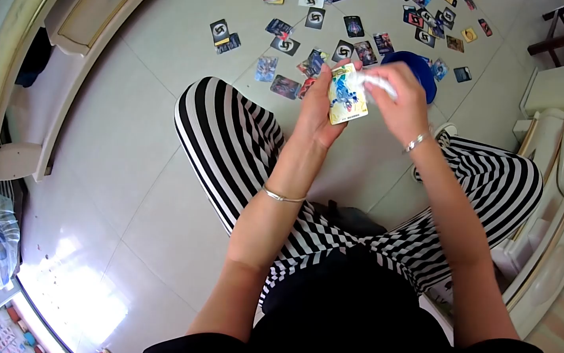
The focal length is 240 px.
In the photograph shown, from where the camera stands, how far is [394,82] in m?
0.264

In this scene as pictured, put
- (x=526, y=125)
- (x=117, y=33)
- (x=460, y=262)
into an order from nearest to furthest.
1. (x=460, y=262)
2. (x=526, y=125)
3. (x=117, y=33)

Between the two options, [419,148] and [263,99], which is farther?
[263,99]

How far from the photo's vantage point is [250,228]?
336 mm

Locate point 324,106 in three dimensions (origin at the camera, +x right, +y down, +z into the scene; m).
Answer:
(0.057, -0.097, 0.323)

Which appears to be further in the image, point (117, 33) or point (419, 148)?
point (117, 33)

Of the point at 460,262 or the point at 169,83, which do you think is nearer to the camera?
the point at 460,262

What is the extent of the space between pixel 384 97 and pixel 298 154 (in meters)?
0.140

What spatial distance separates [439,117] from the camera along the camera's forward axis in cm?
69.4

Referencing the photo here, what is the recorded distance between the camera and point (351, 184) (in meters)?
0.731

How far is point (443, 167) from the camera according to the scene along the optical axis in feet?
0.924

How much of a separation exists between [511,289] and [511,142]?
27.57 inches

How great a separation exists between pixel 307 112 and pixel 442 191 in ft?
0.722

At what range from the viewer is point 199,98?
0.303 metres

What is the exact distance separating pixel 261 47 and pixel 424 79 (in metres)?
0.532

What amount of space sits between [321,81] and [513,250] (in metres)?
0.697

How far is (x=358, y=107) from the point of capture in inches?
12.36

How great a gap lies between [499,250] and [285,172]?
66.0 centimetres

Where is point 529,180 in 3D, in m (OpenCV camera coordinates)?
(0.427, 0.010, 0.256)

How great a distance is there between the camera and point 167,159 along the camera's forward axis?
76.3cm

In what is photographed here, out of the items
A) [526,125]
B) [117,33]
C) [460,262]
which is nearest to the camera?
[460,262]

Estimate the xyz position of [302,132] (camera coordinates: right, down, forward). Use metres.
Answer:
(0.027, -0.059, 0.322)

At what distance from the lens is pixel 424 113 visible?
0.893ft
